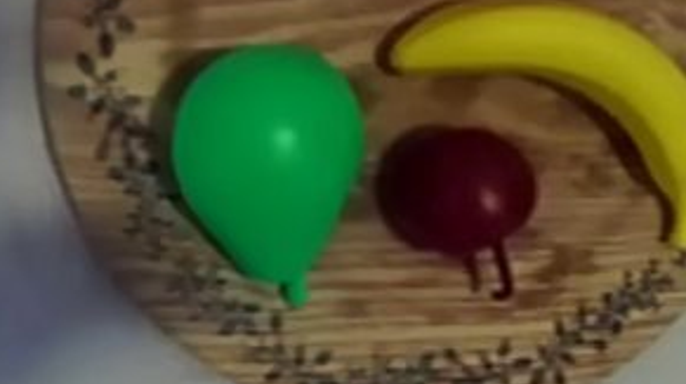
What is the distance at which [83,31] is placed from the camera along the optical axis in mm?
342

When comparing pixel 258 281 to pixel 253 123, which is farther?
pixel 258 281

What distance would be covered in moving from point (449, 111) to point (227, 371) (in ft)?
0.457

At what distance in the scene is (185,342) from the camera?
1.157ft

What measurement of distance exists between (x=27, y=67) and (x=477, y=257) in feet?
0.664

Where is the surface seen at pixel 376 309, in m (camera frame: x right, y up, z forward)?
(0.013, -0.048, 0.372)

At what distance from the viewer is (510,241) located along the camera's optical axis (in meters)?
0.385

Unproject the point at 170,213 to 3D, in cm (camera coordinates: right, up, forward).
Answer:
(-6.7, -0.8, 35.3)

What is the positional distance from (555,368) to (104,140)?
21.3 cm

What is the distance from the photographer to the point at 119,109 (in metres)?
0.348

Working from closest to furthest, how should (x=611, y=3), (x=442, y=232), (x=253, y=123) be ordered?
(x=253, y=123) → (x=442, y=232) → (x=611, y=3)

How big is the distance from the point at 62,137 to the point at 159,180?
0.138 feet

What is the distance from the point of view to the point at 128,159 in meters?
0.349

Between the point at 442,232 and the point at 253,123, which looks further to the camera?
the point at 442,232

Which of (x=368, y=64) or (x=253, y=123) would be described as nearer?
(x=253, y=123)

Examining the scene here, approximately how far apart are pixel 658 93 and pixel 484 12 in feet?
0.262

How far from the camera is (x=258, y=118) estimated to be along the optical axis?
31.4 cm

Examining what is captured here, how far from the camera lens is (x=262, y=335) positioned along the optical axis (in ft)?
1.185

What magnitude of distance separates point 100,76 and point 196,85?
0.049 meters

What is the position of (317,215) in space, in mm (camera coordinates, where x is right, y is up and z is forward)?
(-9, -8, 326)

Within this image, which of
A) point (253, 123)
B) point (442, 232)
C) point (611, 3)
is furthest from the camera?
point (611, 3)

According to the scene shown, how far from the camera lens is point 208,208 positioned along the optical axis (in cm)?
32.5

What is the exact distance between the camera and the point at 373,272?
37.4 cm
